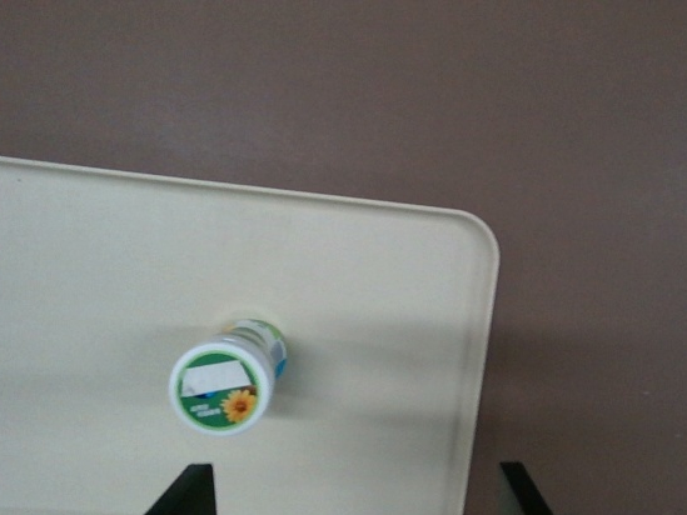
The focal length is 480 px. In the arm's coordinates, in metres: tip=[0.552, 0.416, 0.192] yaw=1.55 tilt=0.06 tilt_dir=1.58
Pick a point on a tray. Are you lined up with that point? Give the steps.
Tray: pixel (114, 269)
Where the gripper would land: (360, 340)
Gap right in the picture ≈ -0.169 m
Gap up in the picture ≈ 0.055 m
Picture right, in the arm's axes = (cos(yaw), sin(yaw)) = (cos(1.55), sin(1.55)) = (0.021, 1.000)
Picture up, in the arm's axes = (-sin(yaw), cos(yaw)) = (-1.000, 0.021)
Move = gap right × picture right + gap up × picture up = -0.169 × (0.021, 1.000) + 0.055 × (-1.000, 0.021) = (-0.059, -0.168) m
Target = tip + move = (0.552, 0.416) + (-0.059, -0.168) = (0.493, 0.248) m
Length of the move = √((-0.059)² + (-0.168)²) = 0.178 m
Lined up (within 0.02 m)? 0.178 ≥ 0.02, so no
